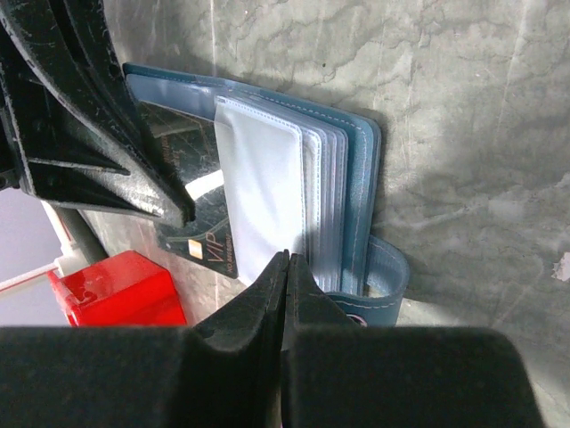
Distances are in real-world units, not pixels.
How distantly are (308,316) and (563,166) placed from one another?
6.6cm

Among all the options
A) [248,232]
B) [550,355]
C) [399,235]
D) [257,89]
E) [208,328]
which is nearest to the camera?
[208,328]

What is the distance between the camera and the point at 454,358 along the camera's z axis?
0.101 feet

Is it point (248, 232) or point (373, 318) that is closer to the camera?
point (373, 318)

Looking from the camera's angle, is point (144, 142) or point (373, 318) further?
point (144, 142)

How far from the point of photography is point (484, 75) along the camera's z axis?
8.9cm

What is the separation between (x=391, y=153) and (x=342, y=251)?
43 millimetres

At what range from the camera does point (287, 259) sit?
135mm

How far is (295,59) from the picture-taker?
0.135m

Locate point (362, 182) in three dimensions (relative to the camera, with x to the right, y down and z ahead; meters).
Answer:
(0.026, -0.010, 0.126)

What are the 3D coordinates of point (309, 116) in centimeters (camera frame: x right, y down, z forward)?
(0.8, -3.3, 13.1)

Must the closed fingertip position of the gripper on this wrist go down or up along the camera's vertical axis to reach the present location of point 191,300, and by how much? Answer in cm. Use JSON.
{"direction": "down", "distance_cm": 5.3}

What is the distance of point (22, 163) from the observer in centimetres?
19.3

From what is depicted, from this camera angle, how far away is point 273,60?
0.145 metres

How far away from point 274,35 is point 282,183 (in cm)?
5.3

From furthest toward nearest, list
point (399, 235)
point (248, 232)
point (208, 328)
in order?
point (248, 232), point (399, 235), point (208, 328)

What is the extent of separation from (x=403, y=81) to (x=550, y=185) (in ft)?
0.152

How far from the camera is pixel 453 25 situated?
9.1cm

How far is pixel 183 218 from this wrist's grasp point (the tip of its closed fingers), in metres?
0.071

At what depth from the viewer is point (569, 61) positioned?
0.076 m

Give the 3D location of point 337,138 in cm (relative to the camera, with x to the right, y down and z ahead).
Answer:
(1.6, -2.4, 12.1)

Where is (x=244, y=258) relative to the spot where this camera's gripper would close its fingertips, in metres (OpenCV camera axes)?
(-0.021, 0.003, 0.040)

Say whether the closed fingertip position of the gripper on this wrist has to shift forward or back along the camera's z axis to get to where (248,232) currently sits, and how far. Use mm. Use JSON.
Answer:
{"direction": "forward", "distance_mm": 28}

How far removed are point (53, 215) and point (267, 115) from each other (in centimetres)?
65.5

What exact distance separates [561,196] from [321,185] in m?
0.067

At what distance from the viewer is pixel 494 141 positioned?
0.305 ft

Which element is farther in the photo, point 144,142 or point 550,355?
point 144,142
